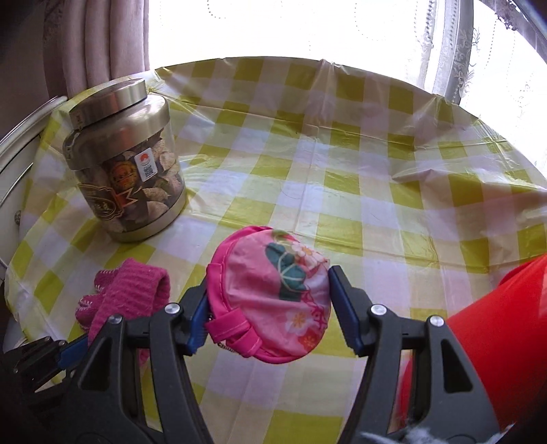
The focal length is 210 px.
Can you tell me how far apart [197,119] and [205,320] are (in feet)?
1.299

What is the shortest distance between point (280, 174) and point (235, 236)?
0.718 ft

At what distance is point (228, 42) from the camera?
1.203ft

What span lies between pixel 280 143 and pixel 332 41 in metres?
0.278

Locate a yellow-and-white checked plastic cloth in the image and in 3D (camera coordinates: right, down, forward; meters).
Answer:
(342, 164), at (0.111, -0.081, 0.338)

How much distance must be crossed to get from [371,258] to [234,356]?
0.171 meters

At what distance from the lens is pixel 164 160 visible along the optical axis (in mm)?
199

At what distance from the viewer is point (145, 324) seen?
6.6 cm

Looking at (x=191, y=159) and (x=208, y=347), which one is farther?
(x=191, y=159)

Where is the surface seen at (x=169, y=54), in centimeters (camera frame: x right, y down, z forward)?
(-28.6, -41.8, 38.5)

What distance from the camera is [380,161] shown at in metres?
0.339

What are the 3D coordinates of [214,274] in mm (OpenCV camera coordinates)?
(-30, 30, 93)

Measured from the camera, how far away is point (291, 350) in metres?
0.078

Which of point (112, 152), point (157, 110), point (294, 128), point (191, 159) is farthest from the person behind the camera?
point (294, 128)

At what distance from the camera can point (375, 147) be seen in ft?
1.145

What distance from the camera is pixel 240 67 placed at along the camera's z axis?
0.369 metres

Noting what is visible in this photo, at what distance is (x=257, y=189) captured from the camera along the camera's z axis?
11.40 inches

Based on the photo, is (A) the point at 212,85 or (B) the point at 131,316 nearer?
(B) the point at 131,316
